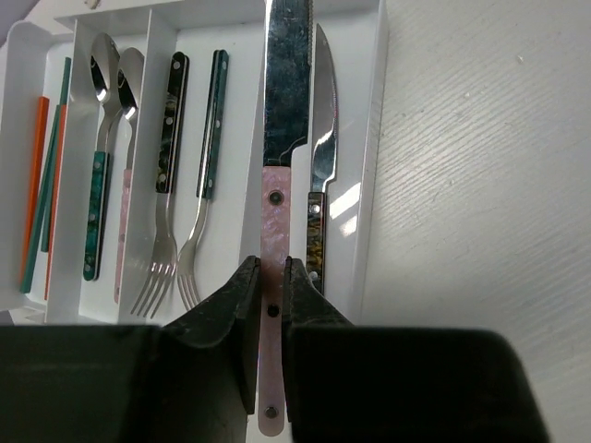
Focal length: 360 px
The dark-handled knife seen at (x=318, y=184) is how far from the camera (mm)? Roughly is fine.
258
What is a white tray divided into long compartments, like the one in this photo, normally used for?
Organizing cutlery
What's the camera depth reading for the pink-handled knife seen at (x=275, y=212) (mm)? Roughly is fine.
142
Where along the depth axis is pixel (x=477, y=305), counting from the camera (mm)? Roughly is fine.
224
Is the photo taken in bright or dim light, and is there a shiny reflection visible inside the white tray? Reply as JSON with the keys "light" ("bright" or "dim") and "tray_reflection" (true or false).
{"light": "dim", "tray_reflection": true}
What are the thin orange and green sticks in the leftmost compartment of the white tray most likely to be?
Chopsticks
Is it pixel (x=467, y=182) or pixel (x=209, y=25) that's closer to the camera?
pixel (x=467, y=182)
